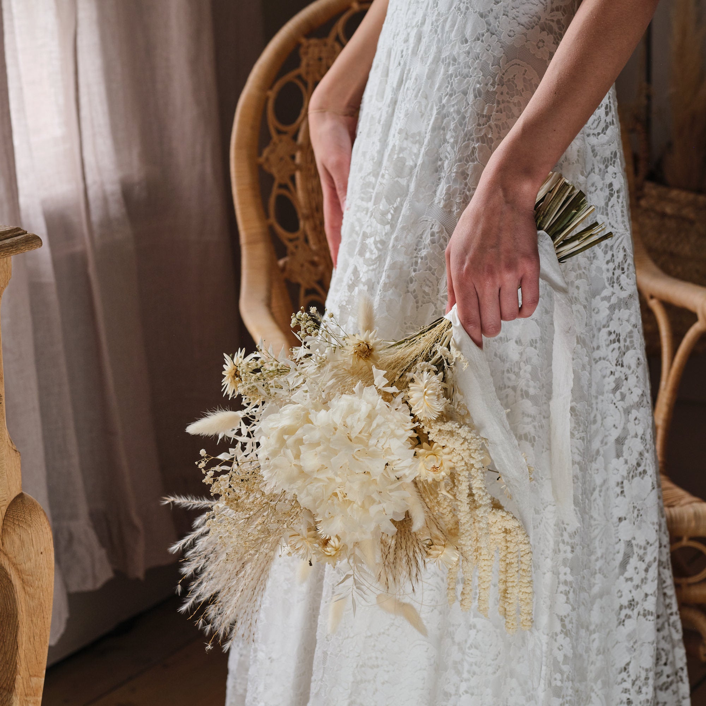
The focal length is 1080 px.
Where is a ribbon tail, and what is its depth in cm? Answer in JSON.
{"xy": [559, 381], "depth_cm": 111.2}
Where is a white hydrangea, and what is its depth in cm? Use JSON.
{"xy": [342, 461], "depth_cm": 96.3}
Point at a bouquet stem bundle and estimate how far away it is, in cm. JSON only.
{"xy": [566, 217], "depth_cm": 105.4}
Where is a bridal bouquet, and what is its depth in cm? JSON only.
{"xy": [361, 467], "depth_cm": 96.4}
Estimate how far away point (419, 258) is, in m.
1.143
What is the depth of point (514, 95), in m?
1.130
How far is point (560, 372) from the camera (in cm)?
111.4
